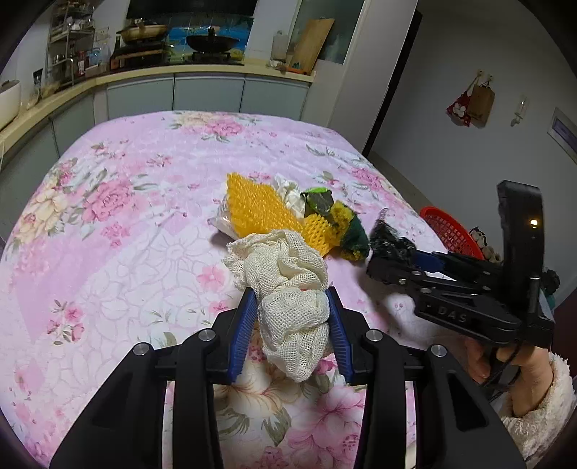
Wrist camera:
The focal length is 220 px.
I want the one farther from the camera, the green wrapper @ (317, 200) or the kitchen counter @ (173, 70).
The kitchen counter lies farther out.
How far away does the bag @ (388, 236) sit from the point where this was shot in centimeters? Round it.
Looks like 18 centimetres.
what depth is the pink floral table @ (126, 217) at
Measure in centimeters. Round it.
Around 20 centimetres.
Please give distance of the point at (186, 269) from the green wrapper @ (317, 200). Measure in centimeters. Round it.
Roughly 15 centimetres.
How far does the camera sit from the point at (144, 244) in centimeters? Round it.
The depth is 18 centimetres.
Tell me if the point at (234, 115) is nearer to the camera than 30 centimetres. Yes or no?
No
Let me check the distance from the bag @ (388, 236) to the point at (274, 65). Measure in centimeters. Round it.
My estimate is 161 centimetres.
